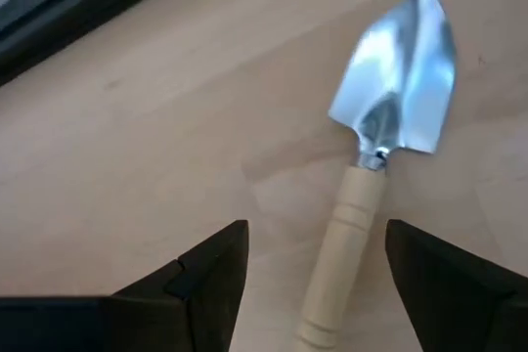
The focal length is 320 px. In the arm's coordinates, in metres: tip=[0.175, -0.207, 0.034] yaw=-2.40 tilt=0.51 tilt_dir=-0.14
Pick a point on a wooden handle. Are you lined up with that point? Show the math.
Wooden handle: at (360, 195)
Where the gripper would land: (334, 222)
Error right in the image ~ 0.011 m
Error up in the image ~ 0.012 m
Image right, in the arm's axes = (cos(yaw), sin(yaw)) = (cos(-2.40), sin(-2.40)) = (-0.737, -0.675)
Image up, in the arm's axes = (-sin(yaw), cos(yaw)) = (0.675, -0.737)
Move = error right * image right + error up * image up = 0.011 * (-0.737, -0.675) + 0.012 * (0.675, -0.737) = (0.000, -0.016) m
Target = tip + move = (0.175, -0.207) + (0.000, -0.016) = (0.175, -0.223) m
Length of the move = sqrt(0.000**2 + (-0.016)**2) = 0.016 m
Lined up (within 0.02 m)? 0.016 < 0.02, so yes
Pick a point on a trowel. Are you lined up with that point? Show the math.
Trowel: at (393, 96)
Where the gripper would land: (334, 222)
Error right in the image ~ 0.025 m
Error up in the image ~ 0.056 m
Image right, in the arm's axes = (cos(yaw), sin(yaw)) = (cos(-2.40), sin(-2.40)) = (-0.737, -0.675)
Image up, in the arm's axes = (-sin(yaw), cos(yaw)) = (0.675, -0.737)
Move = error right * image right + error up * image up = 0.025 * (-0.737, -0.675) + 0.056 * (0.675, -0.737) = (0.019, -0.058) m
Target = tip + move = (0.175, -0.207) + (0.019, -0.058) = (0.194, -0.265) m
Length of the move = sqrt(0.019**2 + (-0.058)**2) = 0.061 m
Lined up (within 0.02 m)? 0.061 >= 0.02, so no
